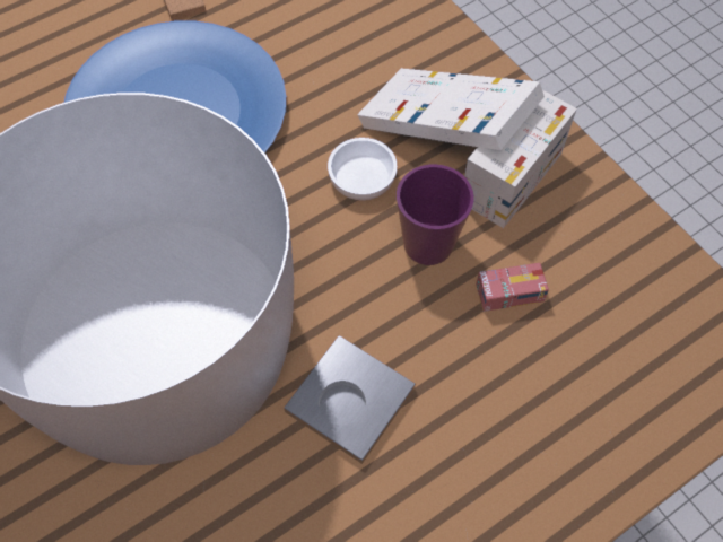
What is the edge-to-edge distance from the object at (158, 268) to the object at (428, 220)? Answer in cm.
10.1
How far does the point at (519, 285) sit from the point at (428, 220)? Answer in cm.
10.8
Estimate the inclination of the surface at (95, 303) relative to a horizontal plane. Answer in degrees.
0
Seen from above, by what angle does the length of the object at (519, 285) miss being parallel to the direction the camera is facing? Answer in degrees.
79
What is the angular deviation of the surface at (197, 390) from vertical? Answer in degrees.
0
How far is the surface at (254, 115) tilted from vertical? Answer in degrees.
73
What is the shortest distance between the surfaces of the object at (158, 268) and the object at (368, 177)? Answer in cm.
9.4
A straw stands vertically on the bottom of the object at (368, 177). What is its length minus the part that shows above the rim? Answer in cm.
1.8
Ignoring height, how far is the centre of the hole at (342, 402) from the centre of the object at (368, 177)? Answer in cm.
23.4
